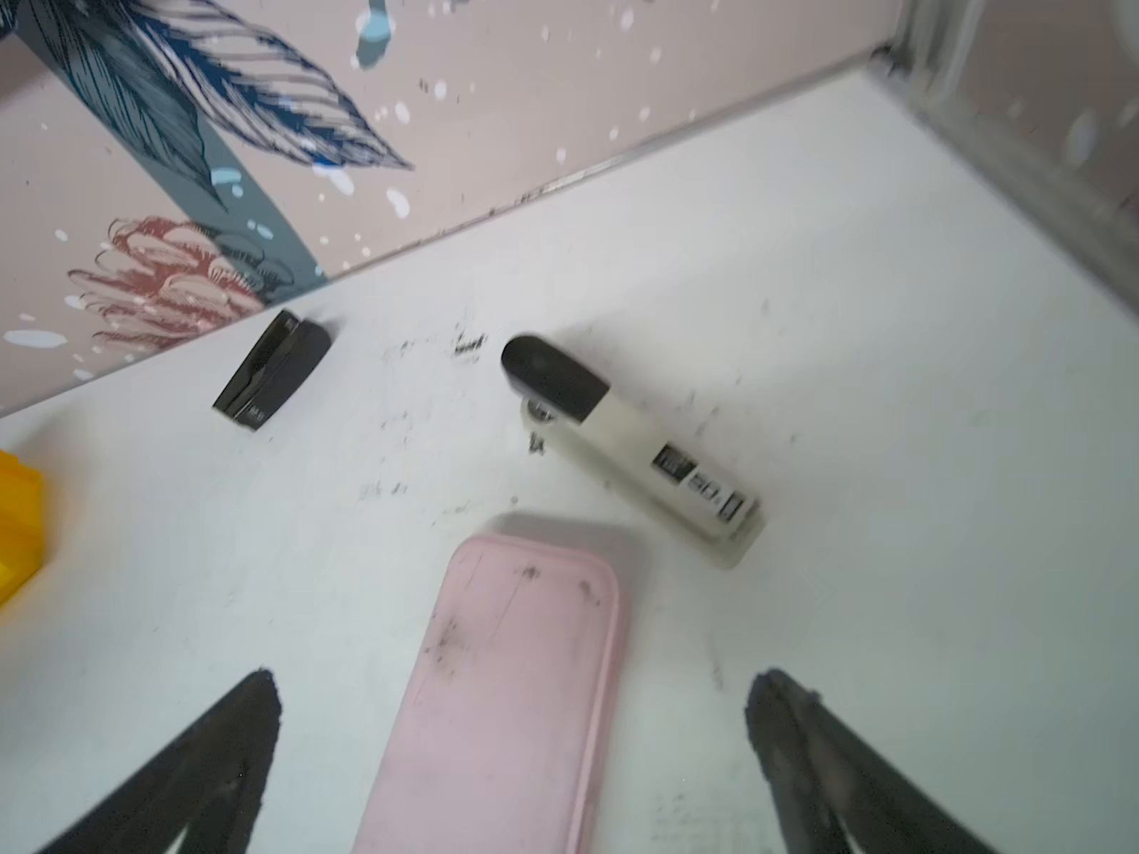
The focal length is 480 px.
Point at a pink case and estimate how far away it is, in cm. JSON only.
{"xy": [487, 775], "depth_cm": 19.0}
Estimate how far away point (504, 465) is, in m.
0.299
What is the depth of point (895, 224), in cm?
28.8
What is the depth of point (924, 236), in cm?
27.7
